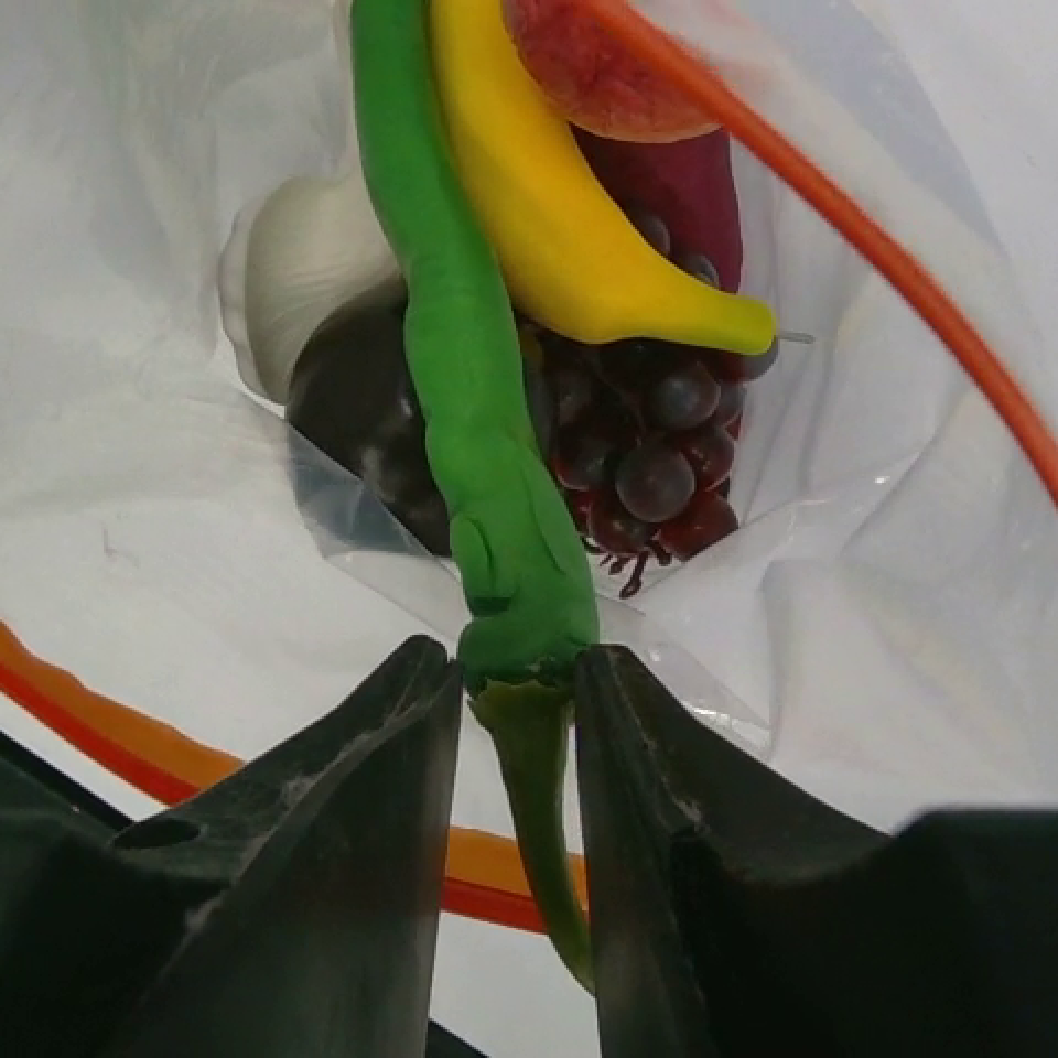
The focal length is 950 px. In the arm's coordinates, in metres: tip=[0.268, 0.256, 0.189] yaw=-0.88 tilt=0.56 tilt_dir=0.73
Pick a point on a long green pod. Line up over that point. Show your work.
Long green pod: at (521, 560)
Going straight down, the gripper lands at: (514, 641)
Gap right in the image ≈ 0.001 m
Gap up in the image ≈ 0.012 m
Image right, in the arm's axes = (cos(yaw), sin(yaw)) = (cos(-0.88), sin(-0.88)) = (0.637, -0.771)
Image up, in the arm's axes = (-sin(yaw), cos(yaw)) = (0.771, 0.637)
Move = gap right × image right + gap up × image up = 0.001 × (0.637, -0.771) + 0.012 × (0.771, 0.637) = (0.010, 0.007) m
Target = tip + move = (0.268, 0.256) + (0.010, 0.007) = (0.278, 0.263) m
Distance to move = √(0.010² + 0.007²) = 0.012 m
Lined up before the move (within 0.02 m)? 0.012 < 0.02, so yes
